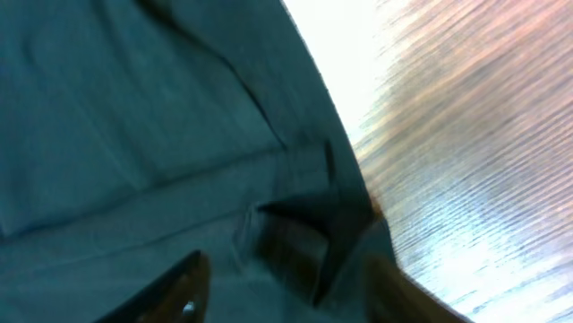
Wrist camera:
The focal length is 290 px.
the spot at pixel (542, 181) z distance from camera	0.132 m
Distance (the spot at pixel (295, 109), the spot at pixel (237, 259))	0.094 m
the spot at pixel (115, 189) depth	0.189 m
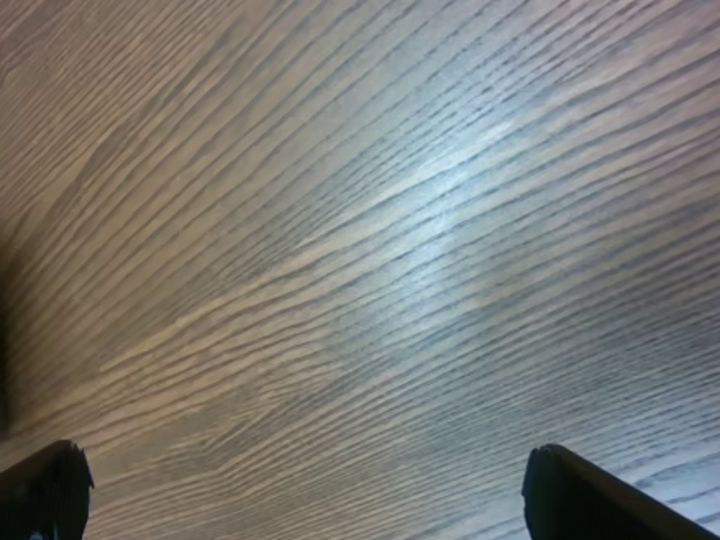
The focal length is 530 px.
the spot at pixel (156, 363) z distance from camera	0.326 m
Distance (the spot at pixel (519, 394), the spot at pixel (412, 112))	0.143 m
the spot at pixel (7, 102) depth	0.335 m
